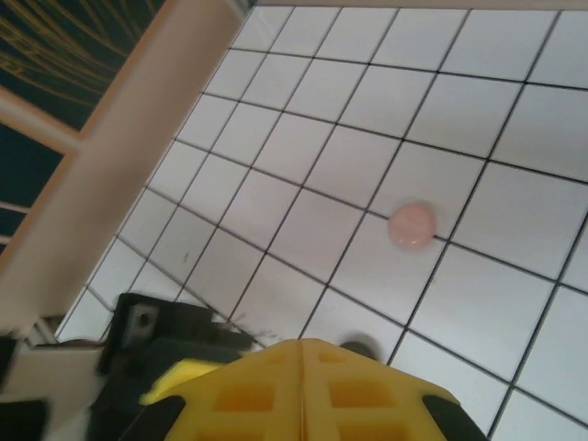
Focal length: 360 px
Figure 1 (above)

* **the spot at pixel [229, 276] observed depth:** 19.4 inches.
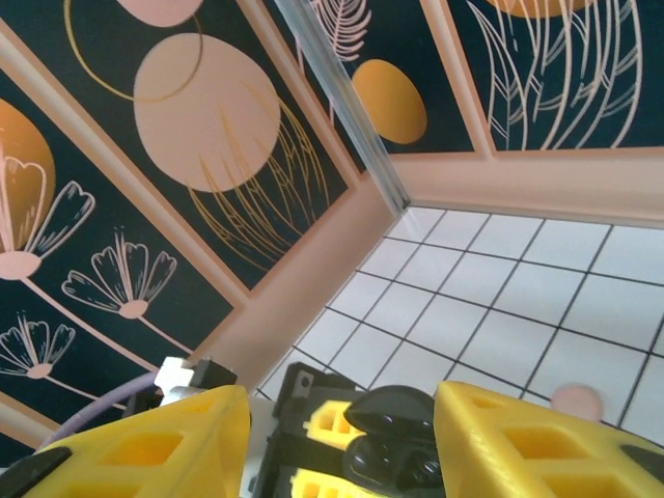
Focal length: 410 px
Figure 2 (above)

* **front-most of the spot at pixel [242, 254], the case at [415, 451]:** The case at [415, 451].
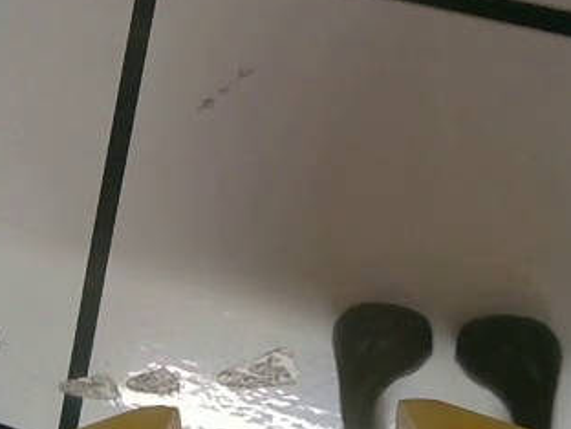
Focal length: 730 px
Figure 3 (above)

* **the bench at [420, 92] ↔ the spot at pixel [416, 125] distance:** 0.2 inches.
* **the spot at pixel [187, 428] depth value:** 5.4 inches.
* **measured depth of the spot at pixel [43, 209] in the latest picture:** 5.3 inches.
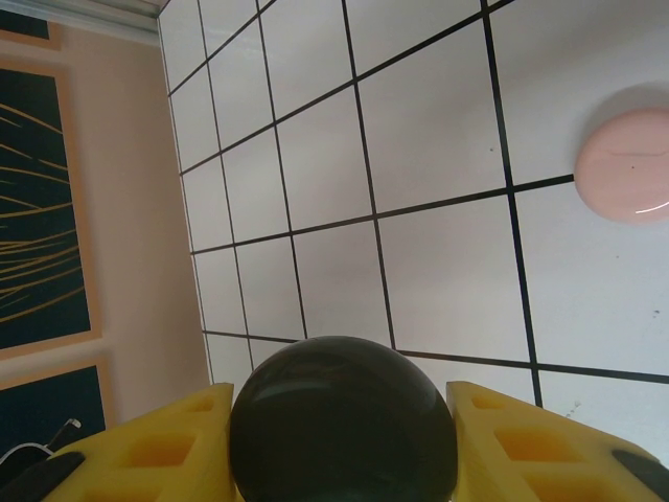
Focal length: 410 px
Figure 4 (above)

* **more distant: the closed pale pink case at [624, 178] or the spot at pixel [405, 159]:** The spot at pixel [405, 159].
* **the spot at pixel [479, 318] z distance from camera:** 9.9 inches.
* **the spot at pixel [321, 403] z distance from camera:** 3.1 inches.
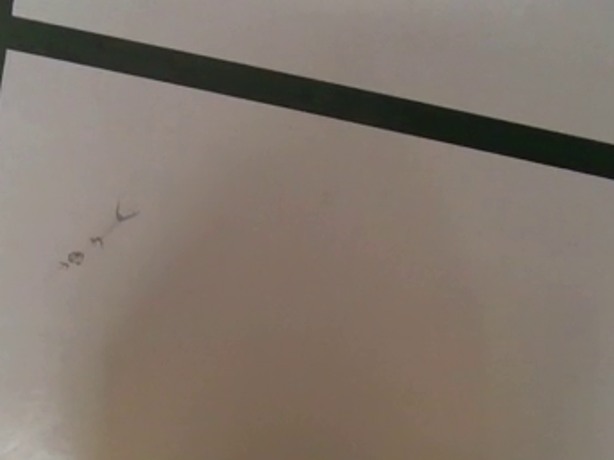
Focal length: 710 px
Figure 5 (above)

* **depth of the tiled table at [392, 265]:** 3.5 inches.
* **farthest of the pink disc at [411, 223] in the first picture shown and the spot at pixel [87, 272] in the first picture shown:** The spot at pixel [87, 272] in the first picture shown.
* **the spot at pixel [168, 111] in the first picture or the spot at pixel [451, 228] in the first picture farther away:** The spot at pixel [168, 111] in the first picture.
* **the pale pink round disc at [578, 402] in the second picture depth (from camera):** 17.7 inches.
